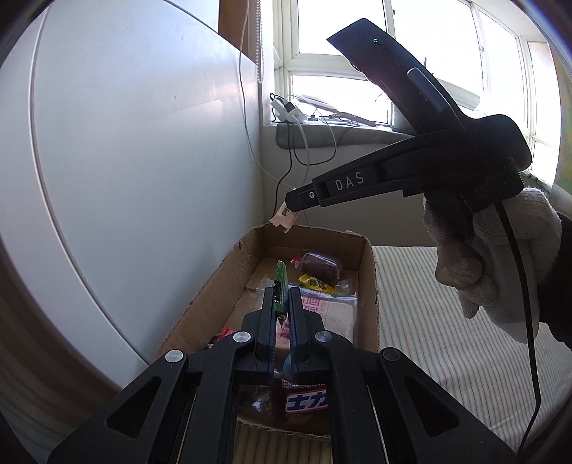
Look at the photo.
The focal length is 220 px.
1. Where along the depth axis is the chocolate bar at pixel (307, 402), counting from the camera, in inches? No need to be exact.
The chocolate bar at pixel (307, 402) is at a depth of 5 inches.
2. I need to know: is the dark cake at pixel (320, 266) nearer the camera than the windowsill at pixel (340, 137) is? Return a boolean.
true
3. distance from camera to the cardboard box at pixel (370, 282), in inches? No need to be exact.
Relative to the camera, the cardboard box at pixel (370, 282) sits at a depth of 9 inches.
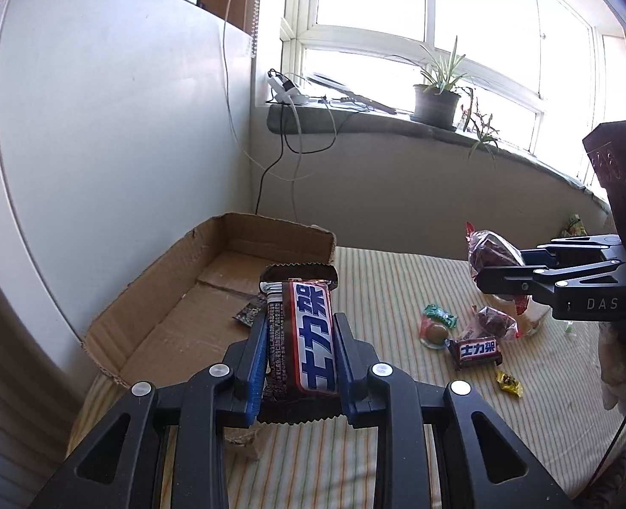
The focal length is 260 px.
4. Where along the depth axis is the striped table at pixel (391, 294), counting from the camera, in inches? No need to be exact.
The striped table at pixel (391, 294) is at a depth of 13 inches.
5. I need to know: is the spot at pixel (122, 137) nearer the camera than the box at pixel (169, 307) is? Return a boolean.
true
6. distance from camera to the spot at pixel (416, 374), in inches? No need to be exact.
Relative to the camera, the spot at pixel (416, 374) sits at a depth of 9 inches.
